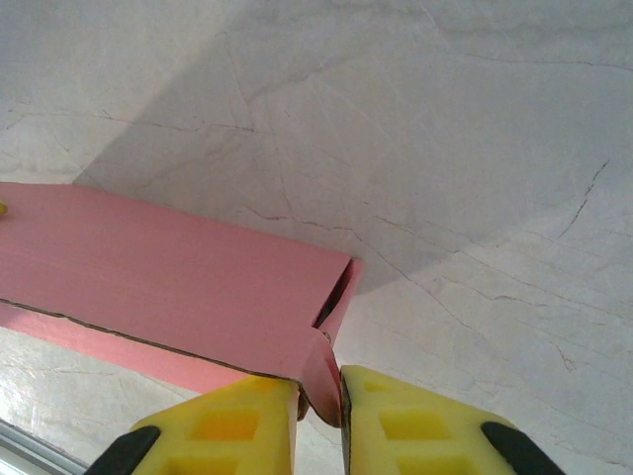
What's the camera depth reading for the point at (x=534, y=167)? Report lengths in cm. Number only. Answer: 20.5
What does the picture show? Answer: Yellow gripper fingers are at the end of a pink cardboard box on a light, marbled surface with thin dark veins.
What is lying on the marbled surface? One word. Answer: Box
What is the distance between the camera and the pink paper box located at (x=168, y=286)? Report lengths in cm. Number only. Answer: 12.4
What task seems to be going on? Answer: The gripper seems to be closing or opening a flap of a cardboard box.
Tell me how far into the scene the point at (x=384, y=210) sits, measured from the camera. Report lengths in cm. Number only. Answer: 22.4
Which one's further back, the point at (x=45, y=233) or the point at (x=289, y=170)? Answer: point at (x=289, y=170)
